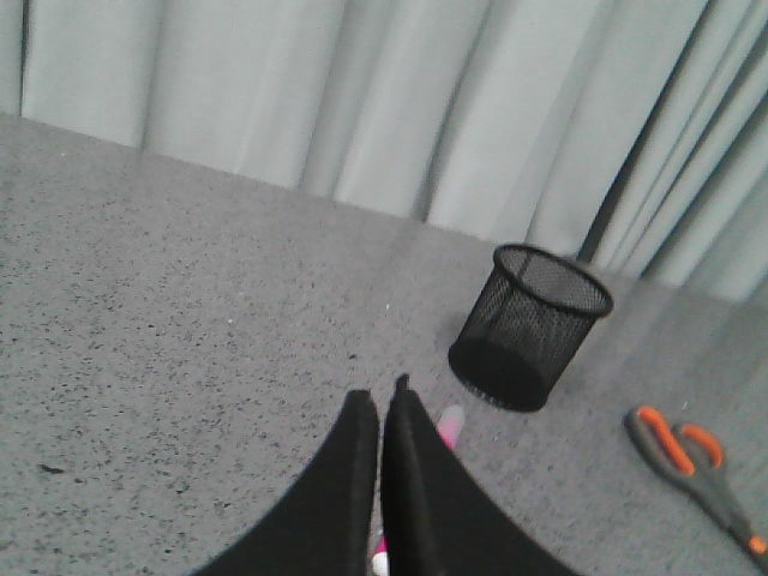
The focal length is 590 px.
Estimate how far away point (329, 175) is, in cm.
64.5
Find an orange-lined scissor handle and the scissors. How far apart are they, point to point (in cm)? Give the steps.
Orange-lined scissor handle: at (649, 414), depth ≈ 46.6 cm
Scissors: at (687, 453), depth ≈ 44.1 cm
Difference across the image ≈ 2.7 cm
Depth difference = 46.6 - 44.1 = 2.5 cm
Distance = √(difference across the image² + depth difference²) = √(2.7² + 2.5²) = 3.7 cm
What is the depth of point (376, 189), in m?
0.645
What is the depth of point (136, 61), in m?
0.541
